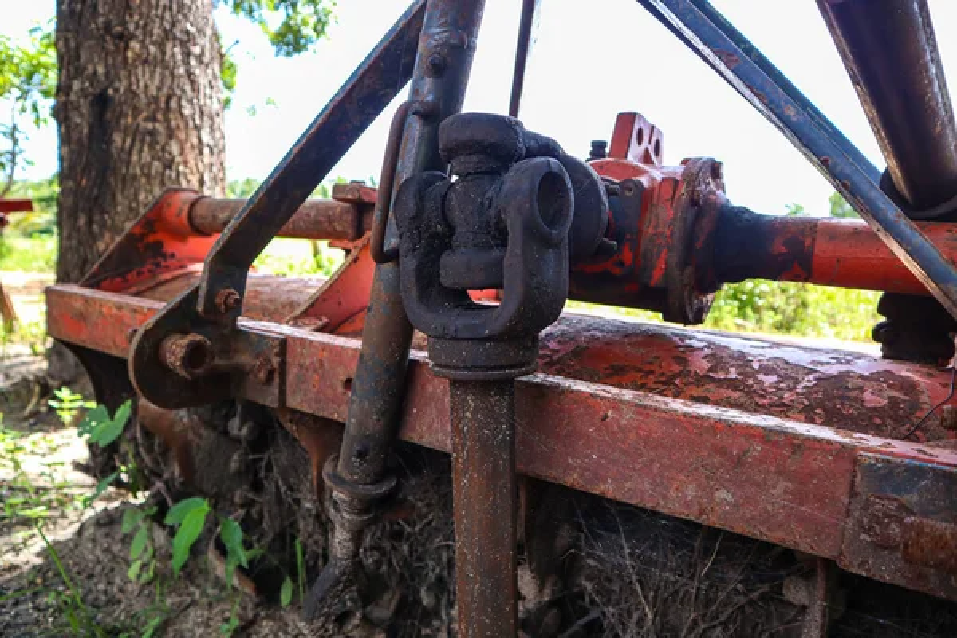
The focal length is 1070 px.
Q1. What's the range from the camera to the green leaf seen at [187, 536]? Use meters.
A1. 1.011

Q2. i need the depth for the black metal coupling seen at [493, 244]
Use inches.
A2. 26.5

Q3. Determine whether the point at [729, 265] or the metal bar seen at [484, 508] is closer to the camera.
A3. metal bar seen at [484, 508]

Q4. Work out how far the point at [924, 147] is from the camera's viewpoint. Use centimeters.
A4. 72.2

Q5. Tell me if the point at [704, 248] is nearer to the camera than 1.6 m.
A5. Yes

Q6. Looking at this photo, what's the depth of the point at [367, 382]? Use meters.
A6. 0.800

